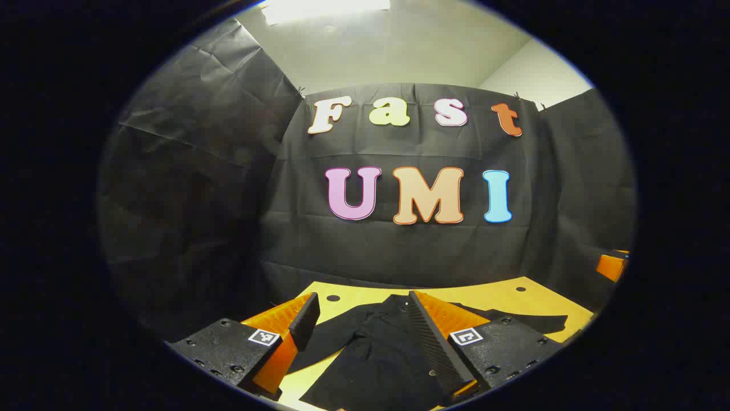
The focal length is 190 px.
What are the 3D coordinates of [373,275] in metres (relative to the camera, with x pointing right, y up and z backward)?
(0.046, -0.391, -0.852)

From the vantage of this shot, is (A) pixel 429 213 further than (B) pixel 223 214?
Yes

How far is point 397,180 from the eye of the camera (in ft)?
2.799

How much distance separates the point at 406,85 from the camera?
0.865 meters

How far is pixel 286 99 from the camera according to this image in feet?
2.964

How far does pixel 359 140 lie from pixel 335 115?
28.2 centimetres

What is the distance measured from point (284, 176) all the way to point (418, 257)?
88.0cm

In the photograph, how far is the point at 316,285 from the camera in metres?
0.684

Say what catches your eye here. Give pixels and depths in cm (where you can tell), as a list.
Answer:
- yellow table (502, 297): 49.8 cm
- dark garment (370, 354)

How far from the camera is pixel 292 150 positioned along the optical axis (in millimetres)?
987

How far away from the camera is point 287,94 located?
2.932 feet

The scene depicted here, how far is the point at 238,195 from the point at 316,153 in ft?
1.680

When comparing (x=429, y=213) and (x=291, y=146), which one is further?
(x=291, y=146)

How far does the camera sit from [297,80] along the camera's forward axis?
1.011 m

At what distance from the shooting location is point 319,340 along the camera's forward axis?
33.3cm

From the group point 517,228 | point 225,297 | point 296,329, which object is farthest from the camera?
point 517,228

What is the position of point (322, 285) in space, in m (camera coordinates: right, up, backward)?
(-0.181, -0.377, -0.696)

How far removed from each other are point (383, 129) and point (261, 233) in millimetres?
944
